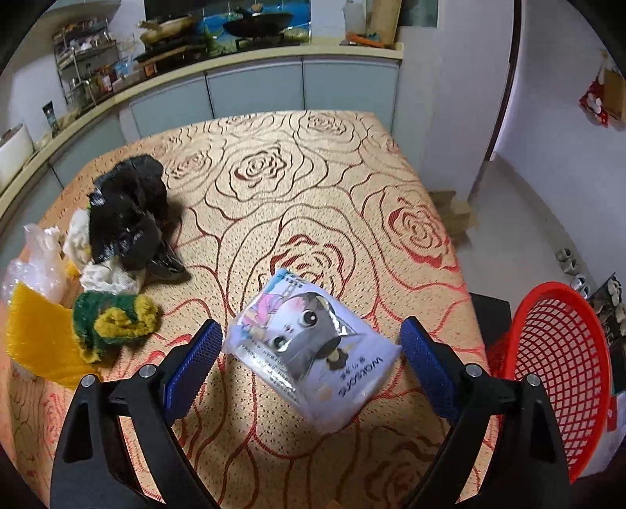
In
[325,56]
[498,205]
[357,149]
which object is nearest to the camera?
[357,149]

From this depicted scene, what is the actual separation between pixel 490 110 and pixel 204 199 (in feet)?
3.130

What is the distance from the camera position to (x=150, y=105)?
2.185 feet

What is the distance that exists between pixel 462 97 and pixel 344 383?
0.880 m

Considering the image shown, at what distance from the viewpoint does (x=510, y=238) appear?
1.052 m

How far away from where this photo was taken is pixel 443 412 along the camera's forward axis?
6.1 centimetres

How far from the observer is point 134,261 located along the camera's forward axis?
124mm

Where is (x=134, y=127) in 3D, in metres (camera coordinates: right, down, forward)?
(-0.765, -0.560, 0.716)

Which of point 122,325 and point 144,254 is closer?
point 122,325

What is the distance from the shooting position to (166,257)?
0.457 feet

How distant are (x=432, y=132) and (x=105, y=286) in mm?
895

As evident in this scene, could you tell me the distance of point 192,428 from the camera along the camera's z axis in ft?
0.303

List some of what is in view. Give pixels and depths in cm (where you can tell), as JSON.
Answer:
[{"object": "red mesh basket", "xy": [555, 376]}, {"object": "black bag", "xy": [129, 211], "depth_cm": 12.1}, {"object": "cartoon cat", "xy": [313, 348], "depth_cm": 9.2}, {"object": "rose-patterned tablecloth", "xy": [313, 188], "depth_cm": 20.8}, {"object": "green-yellow sponge", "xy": [114, 320], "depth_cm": 10.2}]

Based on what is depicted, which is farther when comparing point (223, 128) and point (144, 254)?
point (223, 128)

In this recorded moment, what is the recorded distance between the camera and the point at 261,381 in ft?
0.369

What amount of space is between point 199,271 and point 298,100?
2.877ft

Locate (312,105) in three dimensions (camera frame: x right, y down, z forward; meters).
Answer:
(0.004, -0.591, 0.812)

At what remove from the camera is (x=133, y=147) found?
1.093 feet
